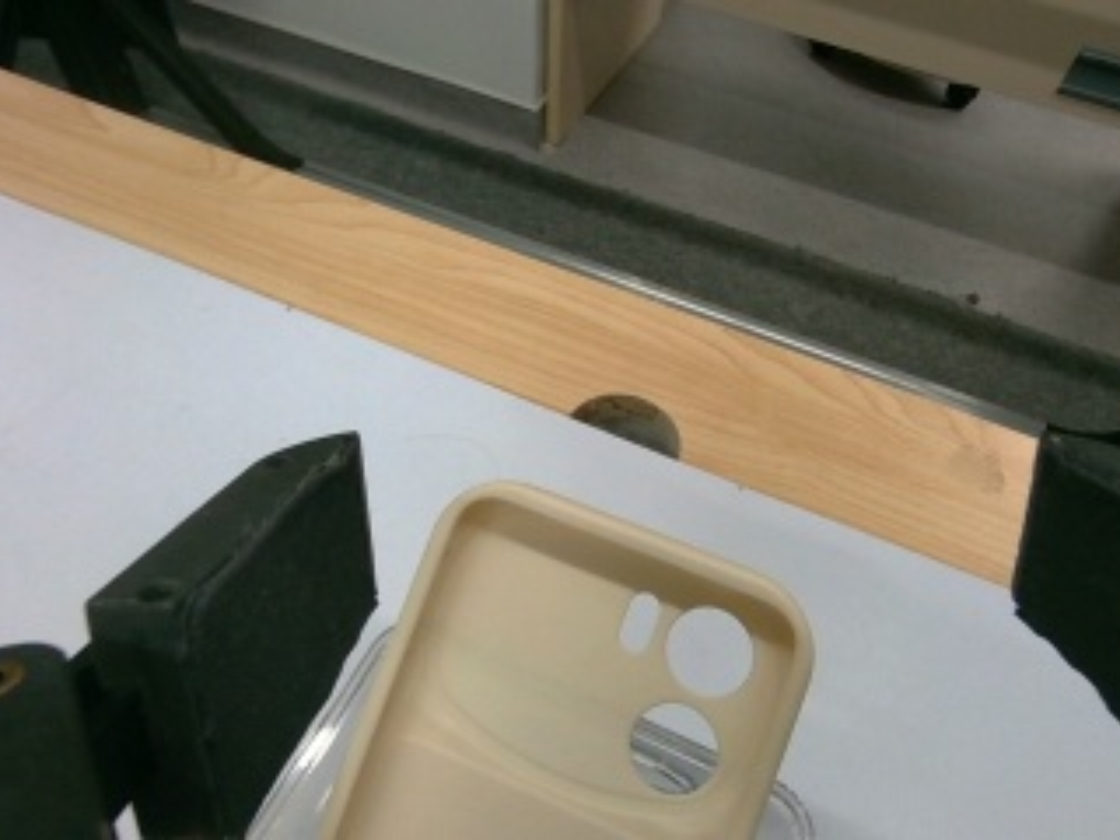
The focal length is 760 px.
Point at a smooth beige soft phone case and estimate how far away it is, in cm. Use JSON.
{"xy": [568, 719], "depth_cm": 16.0}
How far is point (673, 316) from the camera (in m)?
0.37
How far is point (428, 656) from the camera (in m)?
0.16
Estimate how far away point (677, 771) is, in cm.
15.8
